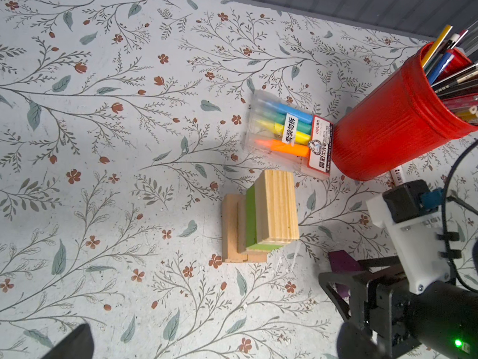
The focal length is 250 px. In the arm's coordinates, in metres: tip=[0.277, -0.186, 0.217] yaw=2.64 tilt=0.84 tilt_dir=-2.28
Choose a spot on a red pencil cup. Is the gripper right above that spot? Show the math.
Red pencil cup: at (401, 122)
Going straight down, the gripper lands at: (171, 311)
Gap right in the picture ≈ 0.255 m
Gap up in the picture ≈ 0.195 m
Picture right, in the arm's axes = (cos(yaw), sin(yaw)) = (cos(2.64), sin(2.64)) = (-0.877, 0.481)
Picture up, in the arm's axes = (-sin(yaw), cos(yaw)) = (-0.481, -0.877)
Move = gap right × picture right + gap up × picture up = 0.255 × (-0.877, 0.481) + 0.195 × (-0.481, -0.877) = (-0.317, -0.048) m
Target = tip + move = (0.277, -0.186) + (-0.317, -0.048) = (-0.040, -0.234) m
Length of the move = √((-0.317)² + (-0.048)²) = 0.321 m
Lined up (within 0.02 m)? 0.321 ≥ 0.02, so no
